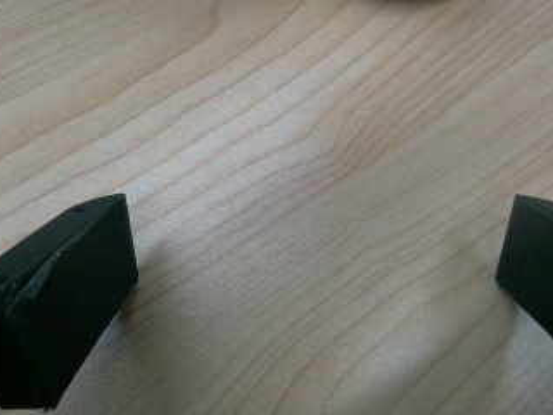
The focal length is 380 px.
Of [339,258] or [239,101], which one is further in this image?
[239,101]

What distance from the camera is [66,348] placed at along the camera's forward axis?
0.213 feet

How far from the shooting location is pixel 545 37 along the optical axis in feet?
0.467

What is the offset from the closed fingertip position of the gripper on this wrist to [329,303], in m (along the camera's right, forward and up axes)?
(0.002, -0.008, -0.024)

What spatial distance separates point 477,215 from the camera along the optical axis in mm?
113

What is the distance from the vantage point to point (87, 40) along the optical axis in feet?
0.474

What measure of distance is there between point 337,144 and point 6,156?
0.357 feet

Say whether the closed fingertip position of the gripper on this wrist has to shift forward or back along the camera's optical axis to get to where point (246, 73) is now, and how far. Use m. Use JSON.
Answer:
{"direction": "forward", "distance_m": 0.025}

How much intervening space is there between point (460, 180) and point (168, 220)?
92 mm

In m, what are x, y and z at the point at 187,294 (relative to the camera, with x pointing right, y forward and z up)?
(-0.025, 0.105, -0.024)

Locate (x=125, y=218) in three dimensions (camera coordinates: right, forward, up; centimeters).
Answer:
(-3.3, 8.4, -0.2)

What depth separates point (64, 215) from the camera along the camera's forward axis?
7.7cm

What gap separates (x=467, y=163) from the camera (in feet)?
0.394

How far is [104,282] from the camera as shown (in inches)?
2.99

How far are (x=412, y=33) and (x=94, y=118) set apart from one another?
0.122m

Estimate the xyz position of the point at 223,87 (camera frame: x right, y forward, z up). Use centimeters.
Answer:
(-1.9, 13.4, 4.3)

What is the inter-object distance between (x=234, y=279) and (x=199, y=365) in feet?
0.078

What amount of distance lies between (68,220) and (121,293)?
0.78 inches

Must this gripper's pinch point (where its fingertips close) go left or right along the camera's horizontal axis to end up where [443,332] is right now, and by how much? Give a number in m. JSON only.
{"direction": "right", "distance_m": 0.032}

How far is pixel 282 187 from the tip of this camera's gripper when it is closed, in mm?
15

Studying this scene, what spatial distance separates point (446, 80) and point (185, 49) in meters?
0.097

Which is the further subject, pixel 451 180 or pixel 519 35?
pixel 519 35

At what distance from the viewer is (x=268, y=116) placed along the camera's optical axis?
129mm

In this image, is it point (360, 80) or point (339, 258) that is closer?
point (339, 258)

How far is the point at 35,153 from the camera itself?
0.408 feet
